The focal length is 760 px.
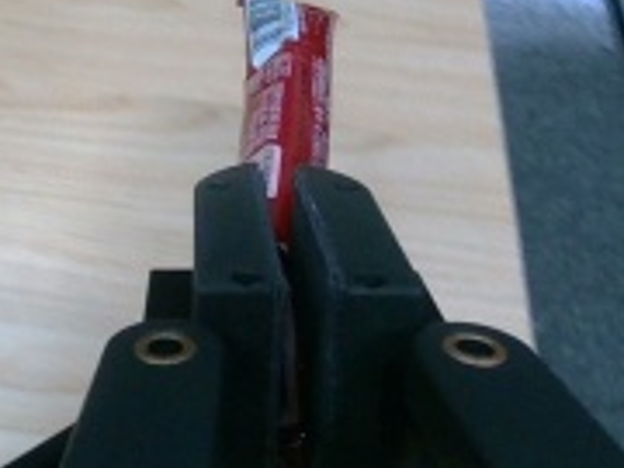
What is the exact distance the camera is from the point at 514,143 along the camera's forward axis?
1186 millimetres

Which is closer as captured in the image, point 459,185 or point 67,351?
point 67,351

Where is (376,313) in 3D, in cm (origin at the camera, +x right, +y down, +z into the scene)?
(0.6, 0.8, 7.9)

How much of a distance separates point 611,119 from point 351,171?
43.15 inches

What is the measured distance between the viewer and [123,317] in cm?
21.9

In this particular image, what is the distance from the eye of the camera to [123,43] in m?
0.28

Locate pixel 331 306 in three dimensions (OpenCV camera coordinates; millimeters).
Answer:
(2, 7, 79)

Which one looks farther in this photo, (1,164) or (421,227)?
(421,227)

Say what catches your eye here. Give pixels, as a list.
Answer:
- red snack stick [286, 95]

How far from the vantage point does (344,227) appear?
9.1 cm

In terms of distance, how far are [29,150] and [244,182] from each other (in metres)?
0.17

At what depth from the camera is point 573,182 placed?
45.76 inches

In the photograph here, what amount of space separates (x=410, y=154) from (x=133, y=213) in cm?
10.3

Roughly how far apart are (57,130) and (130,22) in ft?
0.21

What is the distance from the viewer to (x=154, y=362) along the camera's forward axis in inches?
2.74

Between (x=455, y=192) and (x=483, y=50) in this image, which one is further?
(x=483, y=50)

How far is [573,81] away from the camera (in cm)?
129.0

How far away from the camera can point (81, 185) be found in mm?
243
